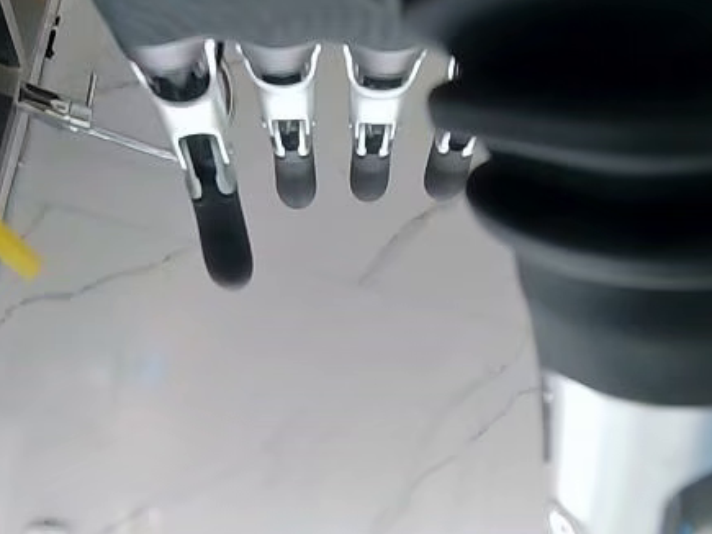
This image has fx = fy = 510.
the point at <316, 217> distance to camera = 108.2 cm
closer to camera (the point at <100, 357> vs the point at <490, 429>) = The point at <100, 357>
line length the point at <251, 371> to the point at <339, 203> = 39.8 cm
the point at <662, 529> ↔ the point at <100, 357> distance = 98.6 cm
